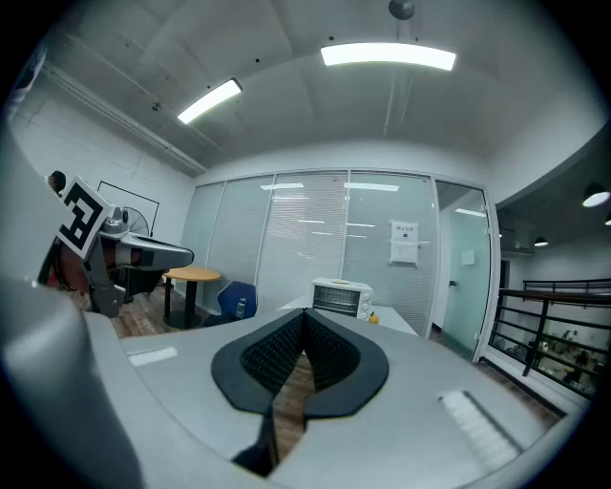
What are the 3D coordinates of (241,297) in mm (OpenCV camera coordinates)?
(-649, 566, 1313)

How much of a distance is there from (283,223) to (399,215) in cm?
140.7

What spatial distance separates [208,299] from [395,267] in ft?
8.985

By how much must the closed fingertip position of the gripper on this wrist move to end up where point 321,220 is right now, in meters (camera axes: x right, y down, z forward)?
(0.189, -0.301, 1.595)

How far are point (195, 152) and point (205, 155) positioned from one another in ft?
0.896

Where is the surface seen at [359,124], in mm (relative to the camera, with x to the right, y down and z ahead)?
(802, -1746, 1742)

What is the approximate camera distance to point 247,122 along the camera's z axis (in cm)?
219.7

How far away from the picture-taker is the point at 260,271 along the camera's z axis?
1.827 m

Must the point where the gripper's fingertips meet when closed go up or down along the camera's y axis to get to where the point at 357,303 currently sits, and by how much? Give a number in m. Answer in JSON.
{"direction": "down", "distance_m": 0.359}

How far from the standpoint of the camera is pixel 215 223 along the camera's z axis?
2251 mm

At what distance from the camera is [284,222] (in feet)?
6.042

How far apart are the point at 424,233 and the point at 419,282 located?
531 mm

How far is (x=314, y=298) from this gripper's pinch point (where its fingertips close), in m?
0.970

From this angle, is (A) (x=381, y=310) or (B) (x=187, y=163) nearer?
(A) (x=381, y=310)

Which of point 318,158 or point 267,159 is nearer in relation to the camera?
point 318,158

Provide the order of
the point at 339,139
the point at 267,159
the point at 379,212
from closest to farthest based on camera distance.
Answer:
the point at 379,212
the point at 339,139
the point at 267,159

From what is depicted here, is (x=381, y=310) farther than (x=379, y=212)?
No

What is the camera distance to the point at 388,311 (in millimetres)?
1162

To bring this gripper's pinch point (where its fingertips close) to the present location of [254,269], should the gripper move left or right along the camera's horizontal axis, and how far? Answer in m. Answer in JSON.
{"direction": "left", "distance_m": 0.685}

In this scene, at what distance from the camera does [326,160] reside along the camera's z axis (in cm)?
180.9

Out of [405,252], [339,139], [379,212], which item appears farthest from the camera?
[339,139]

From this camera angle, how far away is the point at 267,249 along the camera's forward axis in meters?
1.848

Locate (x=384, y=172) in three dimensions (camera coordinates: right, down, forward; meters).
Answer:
(0.967, -0.847, 1.555)

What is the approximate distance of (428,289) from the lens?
3.996ft

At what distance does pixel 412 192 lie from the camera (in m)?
1.420

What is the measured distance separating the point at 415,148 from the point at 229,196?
9.633ft

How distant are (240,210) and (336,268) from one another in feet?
5.486
